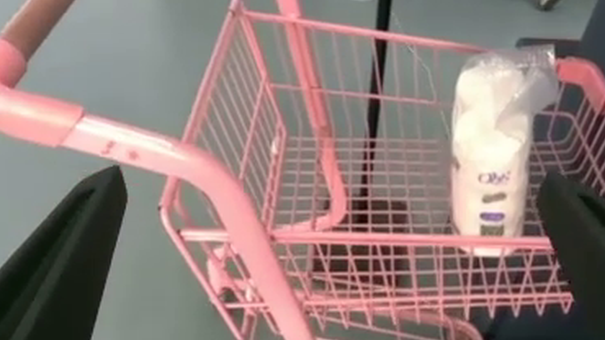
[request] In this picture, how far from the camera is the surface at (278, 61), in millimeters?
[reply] Approximately 2036 mm.
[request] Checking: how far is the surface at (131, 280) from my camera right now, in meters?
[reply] Approximately 1.258 m.
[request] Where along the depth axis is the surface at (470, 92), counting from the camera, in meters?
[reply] Approximately 0.576 m.
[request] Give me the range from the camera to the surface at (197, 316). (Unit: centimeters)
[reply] Approximately 118.9 cm.
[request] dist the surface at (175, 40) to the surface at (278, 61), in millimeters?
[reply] Approximately 416 mm.
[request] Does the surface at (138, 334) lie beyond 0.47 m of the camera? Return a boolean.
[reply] True
